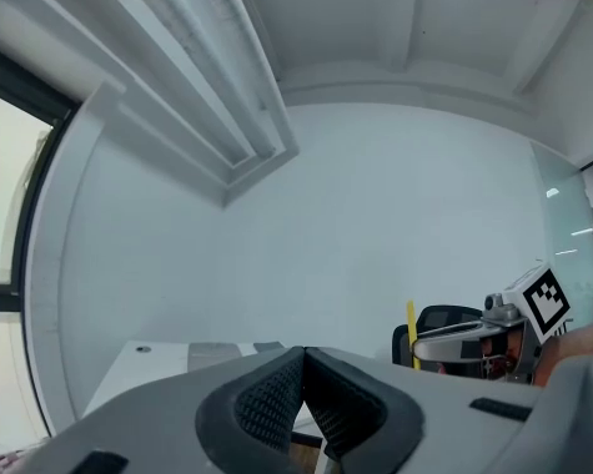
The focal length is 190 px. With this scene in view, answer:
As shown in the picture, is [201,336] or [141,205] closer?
[141,205]

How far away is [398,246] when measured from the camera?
0.99 m

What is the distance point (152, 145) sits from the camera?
76.4 centimetres

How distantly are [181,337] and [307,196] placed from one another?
1.18m

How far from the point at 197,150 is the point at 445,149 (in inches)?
64.11

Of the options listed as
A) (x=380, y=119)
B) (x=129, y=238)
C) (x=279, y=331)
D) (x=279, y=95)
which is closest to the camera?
(x=129, y=238)

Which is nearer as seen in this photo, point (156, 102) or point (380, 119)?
point (156, 102)

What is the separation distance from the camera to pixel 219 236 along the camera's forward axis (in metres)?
1.30

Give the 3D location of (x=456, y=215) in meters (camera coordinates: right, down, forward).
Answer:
(0.965, -0.153, 0.937)

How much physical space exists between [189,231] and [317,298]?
0.86 m

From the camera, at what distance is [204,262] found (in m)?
1.17

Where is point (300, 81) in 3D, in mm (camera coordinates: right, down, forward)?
(28, -1605, 1666)

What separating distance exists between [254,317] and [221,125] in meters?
1.25

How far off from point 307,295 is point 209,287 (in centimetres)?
69.2

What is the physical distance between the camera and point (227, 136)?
47.26 inches

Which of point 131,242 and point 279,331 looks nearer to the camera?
point 131,242

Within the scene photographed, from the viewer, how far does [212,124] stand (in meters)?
1.08

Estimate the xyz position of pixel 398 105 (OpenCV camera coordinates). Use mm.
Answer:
(780, -1045, 1213)

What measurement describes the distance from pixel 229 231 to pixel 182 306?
58.1 cm

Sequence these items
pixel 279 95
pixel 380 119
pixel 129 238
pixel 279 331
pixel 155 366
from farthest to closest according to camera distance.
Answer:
1. pixel 380 119
2. pixel 279 331
3. pixel 279 95
4. pixel 129 238
5. pixel 155 366

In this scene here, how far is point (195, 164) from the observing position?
41.86 inches

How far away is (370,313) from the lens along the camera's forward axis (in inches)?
37.05

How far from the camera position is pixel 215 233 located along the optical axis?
1.29m
